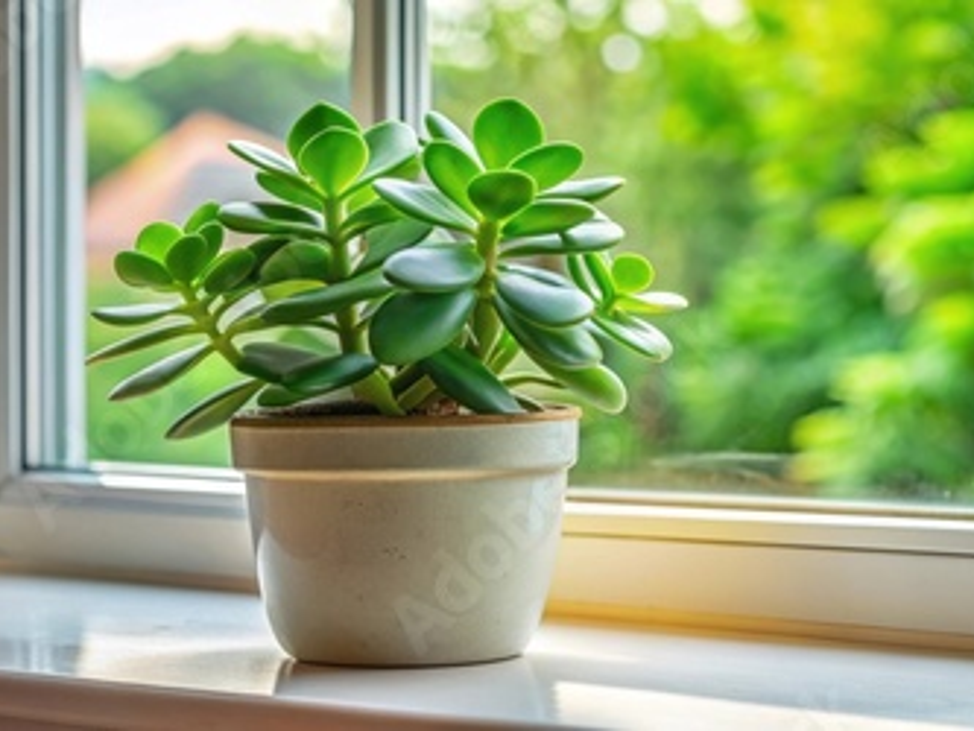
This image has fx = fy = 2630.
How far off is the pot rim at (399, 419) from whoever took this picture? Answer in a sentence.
The depth of the pot rim at (399, 419) is 98.4 cm.
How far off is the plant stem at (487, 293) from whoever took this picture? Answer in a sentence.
The depth of the plant stem at (487, 293) is 98.4 cm.
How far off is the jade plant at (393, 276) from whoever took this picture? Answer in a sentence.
The depth of the jade plant at (393, 276) is 92.8 cm.
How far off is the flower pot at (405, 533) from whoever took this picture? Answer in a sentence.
The depth of the flower pot at (405, 533) is 97.9 cm.
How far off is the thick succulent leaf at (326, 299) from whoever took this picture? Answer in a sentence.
The depth of the thick succulent leaf at (326, 299) is 96.1 cm.
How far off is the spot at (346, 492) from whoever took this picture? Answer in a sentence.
The depth of the spot at (346, 492) is 98.1 cm.
